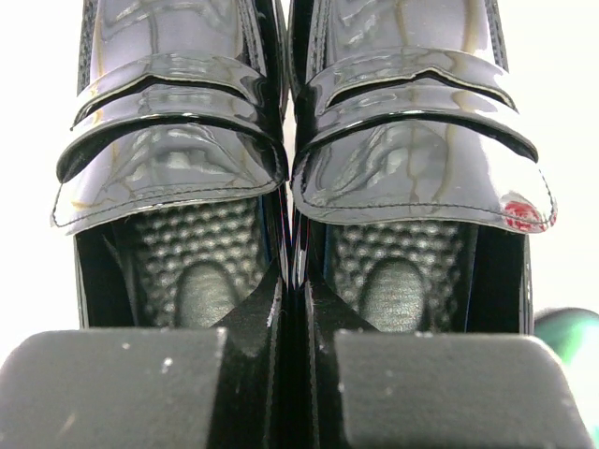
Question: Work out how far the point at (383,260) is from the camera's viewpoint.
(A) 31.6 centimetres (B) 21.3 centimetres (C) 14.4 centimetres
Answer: (C)

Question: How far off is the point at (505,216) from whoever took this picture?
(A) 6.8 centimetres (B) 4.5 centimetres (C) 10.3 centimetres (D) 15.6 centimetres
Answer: (C)

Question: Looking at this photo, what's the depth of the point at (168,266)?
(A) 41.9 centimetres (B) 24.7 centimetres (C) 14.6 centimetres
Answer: (C)

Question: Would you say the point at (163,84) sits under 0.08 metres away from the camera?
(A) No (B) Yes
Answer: (A)

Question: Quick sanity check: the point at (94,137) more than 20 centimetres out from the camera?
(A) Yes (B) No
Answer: (B)

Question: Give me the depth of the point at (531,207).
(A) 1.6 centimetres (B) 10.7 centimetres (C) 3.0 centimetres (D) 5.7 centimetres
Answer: (B)

